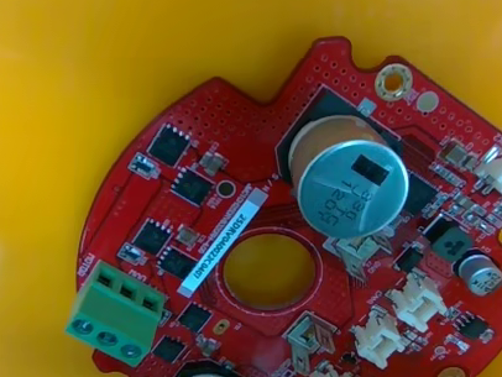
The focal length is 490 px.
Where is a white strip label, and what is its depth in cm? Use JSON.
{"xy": [255, 200], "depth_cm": 9.0}
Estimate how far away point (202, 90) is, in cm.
8.2
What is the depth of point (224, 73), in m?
0.083
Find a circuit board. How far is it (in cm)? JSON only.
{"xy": [174, 209], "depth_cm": 9.2}
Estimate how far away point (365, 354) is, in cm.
9.6
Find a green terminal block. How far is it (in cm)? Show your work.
Location: (110, 310)
Edge pixels: (100, 350), (135, 280)
Apparent size = sqrt((135 - 100)^2 + (350 - 280)^2) = 78 px
Physical size: about 1.5 cm
Depth = focal length * physical size / apparent size = 490 * 1.5 / 78 = 9.4 cm
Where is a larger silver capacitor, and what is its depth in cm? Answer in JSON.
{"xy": [339, 176], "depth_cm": 7.2}
